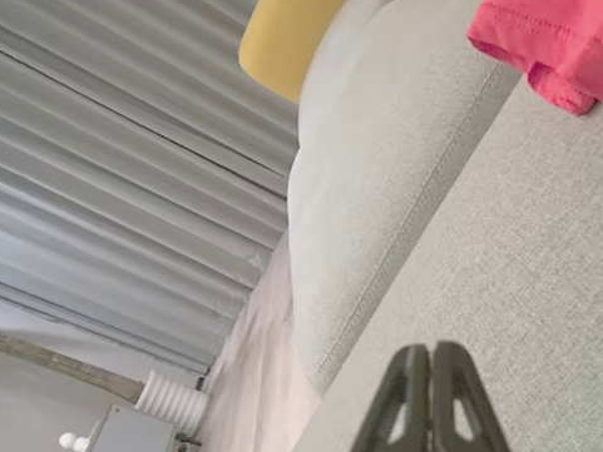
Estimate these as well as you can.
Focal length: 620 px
Which is closer to where the photo was taken from, the spot at pixel (139,438) or the spot at pixel (163,266)?
The spot at pixel (139,438).

I'd like the distance from the camera to the spot at pixel (34,362). [feet] Roughly is fine. Write numbers in words.
Eleven feet.

Of the two, the spot at pixel (423,10) and the spot at pixel (539,292), which is closest to the camera?
The spot at pixel (539,292).

Quick check: how far is the spot at pixel (23,354) from the spot at pixel (423,10), in feet? Roughly is fine. Write numbers in words.
Ten feet.

What distance separates the spot at pixel (154,417) from the camera, in feet? Roughly is fine. Write numbers in words.
Eleven feet.

I'd like to know the distance between the spot at pixel (139,438) and the spot at pixel (163,266). [feet] Roughly is fine. Write numbers in words.
Four feet.

